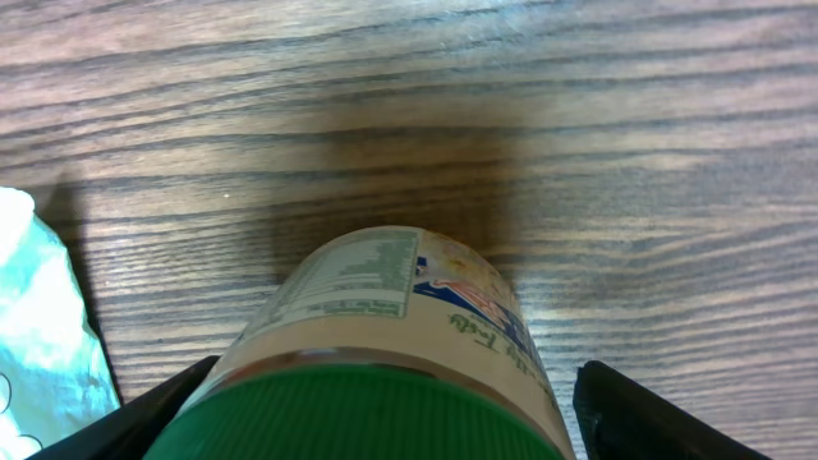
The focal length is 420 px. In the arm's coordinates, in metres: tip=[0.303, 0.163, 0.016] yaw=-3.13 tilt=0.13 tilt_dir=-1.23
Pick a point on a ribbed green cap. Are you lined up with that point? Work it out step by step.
Ribbed green cap: at (350, 410)
Spot straight below the gripper: (409, 325)
Offset right in the image: about -0.005 m
Offset up in the image: about 0.024 m, ignoring height (the point only appears below the landing spot because of the viewpoint)
Image right, in the arm's axes = (cos(yaw), sin(yaw)) = (cos(-3.13), sin(-3.13)) = (-1.000, -0.012)
Image up, in the arm's axes = (-sin(yaw), cos(yaw)) = (0.012, -1.000)
Move = offset right * image right + offset up * image up = -0.005 * (-1.000, -0.012) + 0.024 * (0.012, -1.000) = (0.005, -0.024) m
Goal = tip + move = (0.303, 0.163) + (0.005, -0.024) = (0.308, 0.139) m
Length of the move = sqrt(0.005^2 + (-0.024)^2) = 0.025 m
Lined up (within 0.02 m)? 0.025 >= 0.02, so no
